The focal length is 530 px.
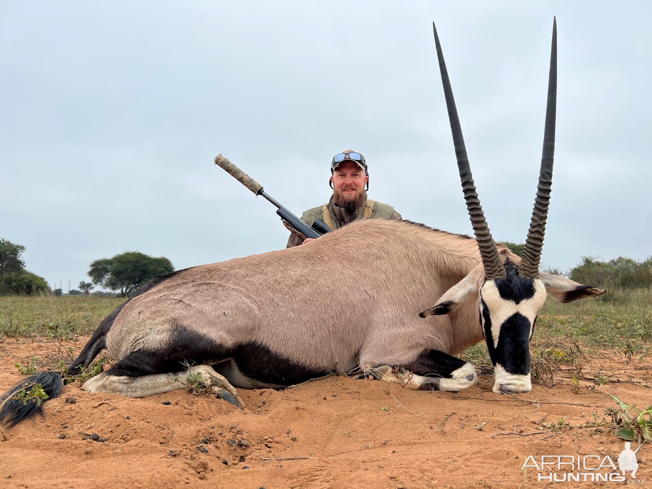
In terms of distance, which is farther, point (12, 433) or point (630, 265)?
point (630, 265)

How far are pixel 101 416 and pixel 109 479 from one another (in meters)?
1.07

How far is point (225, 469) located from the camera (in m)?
2.79

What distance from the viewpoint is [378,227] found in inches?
218

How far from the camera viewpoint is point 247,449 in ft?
10.1

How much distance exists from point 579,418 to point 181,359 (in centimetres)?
294

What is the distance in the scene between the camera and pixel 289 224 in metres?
7.97

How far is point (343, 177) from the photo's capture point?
7879 mm

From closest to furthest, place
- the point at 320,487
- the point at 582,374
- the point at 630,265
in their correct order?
1. the point at 320,487
2. the point at 582,374
3. the point at 630,265

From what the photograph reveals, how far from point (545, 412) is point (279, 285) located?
2413mm

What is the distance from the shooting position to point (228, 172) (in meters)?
8.69

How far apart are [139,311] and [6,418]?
130 centimetres

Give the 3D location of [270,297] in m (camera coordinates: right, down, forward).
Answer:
(-0.49, 0.47, 4.71)

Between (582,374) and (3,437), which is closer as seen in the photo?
(3,437)

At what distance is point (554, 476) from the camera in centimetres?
235

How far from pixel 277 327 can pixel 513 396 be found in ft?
6.64

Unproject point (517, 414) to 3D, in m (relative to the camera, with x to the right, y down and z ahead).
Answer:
(1.32, 1.17, 3.62)

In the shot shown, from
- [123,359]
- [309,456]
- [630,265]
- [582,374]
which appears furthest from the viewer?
[630,265]

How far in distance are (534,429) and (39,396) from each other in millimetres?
3246

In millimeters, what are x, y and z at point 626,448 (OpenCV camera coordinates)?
(1443, 979, 2521)

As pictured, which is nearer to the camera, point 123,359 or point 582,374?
point 123,359

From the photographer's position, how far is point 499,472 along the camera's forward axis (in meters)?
2.46

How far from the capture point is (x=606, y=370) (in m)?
5.73
